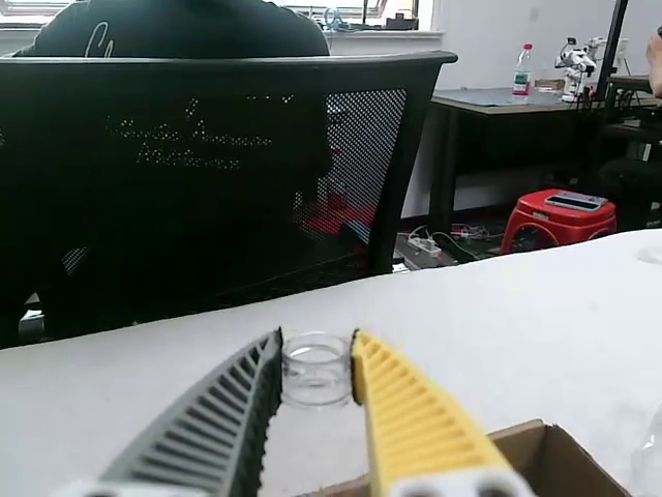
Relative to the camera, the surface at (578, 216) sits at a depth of 1381 millimeters.
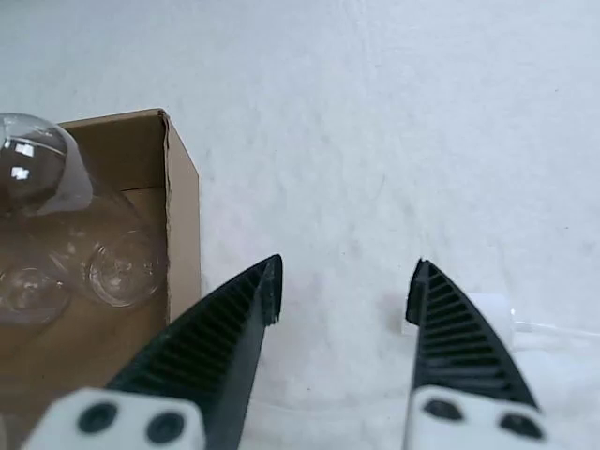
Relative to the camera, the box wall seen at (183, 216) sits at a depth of 186 millimeters.
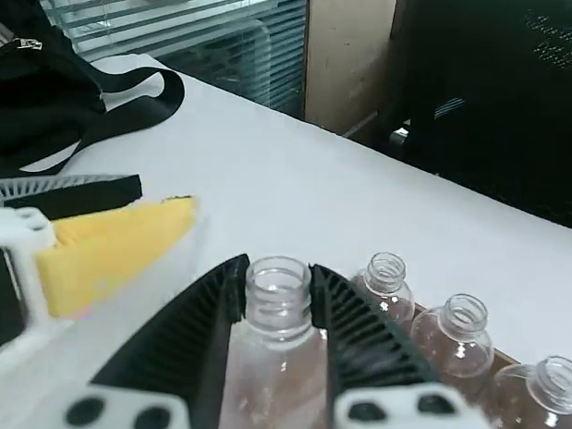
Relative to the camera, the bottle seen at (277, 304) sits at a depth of 130 millimeters.
